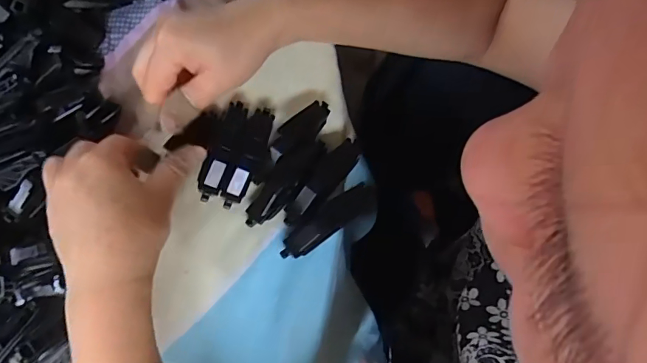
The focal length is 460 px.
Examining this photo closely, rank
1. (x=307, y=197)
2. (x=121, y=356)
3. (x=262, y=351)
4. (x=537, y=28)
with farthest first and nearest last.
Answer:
(x=537, y=28) > (x=307, y=197) > (x=262, y=351) > (x=121, y=356)

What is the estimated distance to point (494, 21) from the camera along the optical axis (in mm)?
368

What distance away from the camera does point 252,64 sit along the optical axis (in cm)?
33.2

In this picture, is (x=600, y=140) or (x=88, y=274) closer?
(x=600, y=140)

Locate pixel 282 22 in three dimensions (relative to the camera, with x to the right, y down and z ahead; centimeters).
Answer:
(-2.9, -11.1, 32.0)

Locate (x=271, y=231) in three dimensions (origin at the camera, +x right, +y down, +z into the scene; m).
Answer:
(-0.038, 0.036, 0.334)

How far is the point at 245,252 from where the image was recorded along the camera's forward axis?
0.33 m

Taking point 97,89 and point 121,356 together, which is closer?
point 121,356

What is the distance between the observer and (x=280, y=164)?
34.0cm

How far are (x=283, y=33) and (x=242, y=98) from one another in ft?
0.22

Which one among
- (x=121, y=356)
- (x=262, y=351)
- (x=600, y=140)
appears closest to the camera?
(x=600, y=140)

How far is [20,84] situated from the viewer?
33.4 centimetres

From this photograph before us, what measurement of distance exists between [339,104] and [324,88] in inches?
0.71

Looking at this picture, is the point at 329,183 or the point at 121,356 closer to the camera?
the point at 121,356

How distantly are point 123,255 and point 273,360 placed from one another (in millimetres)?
118

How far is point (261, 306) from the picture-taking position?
1.017 ft

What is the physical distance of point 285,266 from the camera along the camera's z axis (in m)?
0.32

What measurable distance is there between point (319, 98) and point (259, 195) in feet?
0.32

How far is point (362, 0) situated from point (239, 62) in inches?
4.05

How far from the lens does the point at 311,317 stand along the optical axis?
322mm

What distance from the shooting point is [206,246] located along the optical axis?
1.105 ft

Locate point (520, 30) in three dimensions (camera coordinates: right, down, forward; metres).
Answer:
(0.158, -0.121, 0.369)

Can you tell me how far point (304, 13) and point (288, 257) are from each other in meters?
0.17
